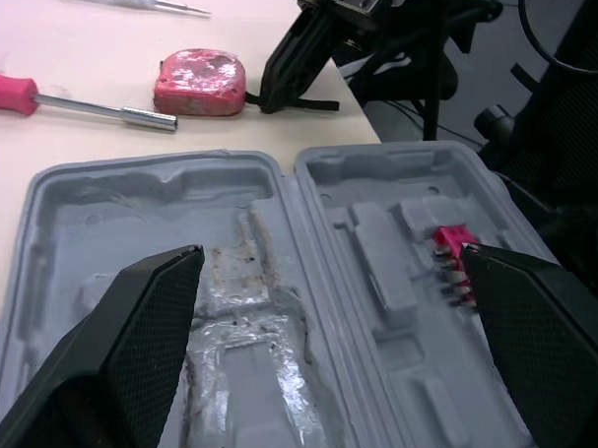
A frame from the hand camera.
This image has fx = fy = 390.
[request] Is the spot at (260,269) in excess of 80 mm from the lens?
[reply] yes
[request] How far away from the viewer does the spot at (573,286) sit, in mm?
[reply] 69 mm
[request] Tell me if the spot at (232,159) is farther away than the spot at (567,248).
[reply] no
